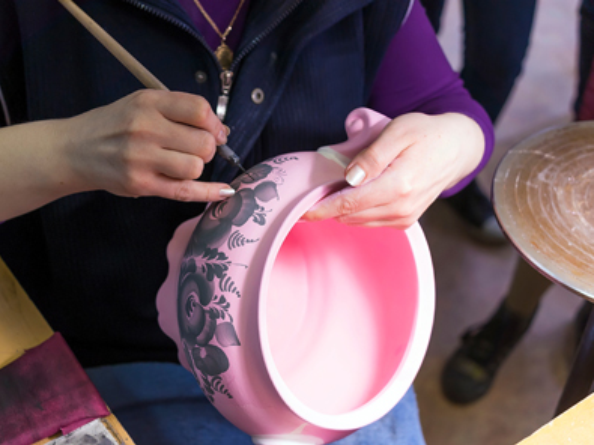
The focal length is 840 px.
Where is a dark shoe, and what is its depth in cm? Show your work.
Position in the image: (481, 355)
Edges: (448, 399), (515, 314)
Size in pixels = √((515 - 448)² + (399 - 314)²) = 108 px
Actual size ≈ 17.0 cm
Distance from the camera = focal length · actual size / size in pixels = 840 · 17.0 / 108 = 132.2 cm
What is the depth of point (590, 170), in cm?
83.4
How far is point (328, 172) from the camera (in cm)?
65.9
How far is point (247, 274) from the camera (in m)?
0.619
